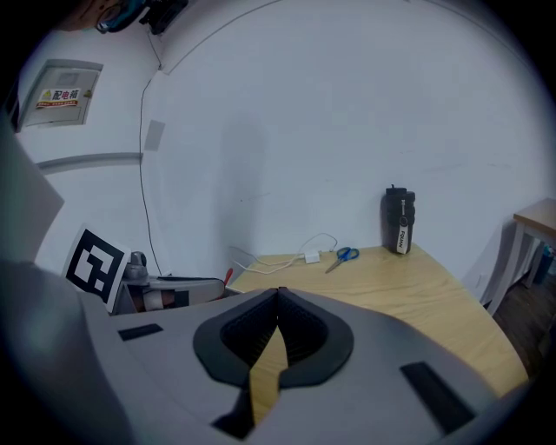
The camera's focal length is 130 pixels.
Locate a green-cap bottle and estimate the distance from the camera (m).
No green-cap bottle in view, so I can't say.
Check whether the distance from the camera to the white charger exceeds 0.7 meters. (yes/no)
No.
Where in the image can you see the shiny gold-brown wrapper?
I can't find the shiny gold-brown wrapper in this picture.
Is the separation between the surface at (288, 217) and the camera under 1 meter? (yes/no)
Yes.
How far does the surface at (261, 149) sit from the surface at (321, 283)?
0.466 meters.
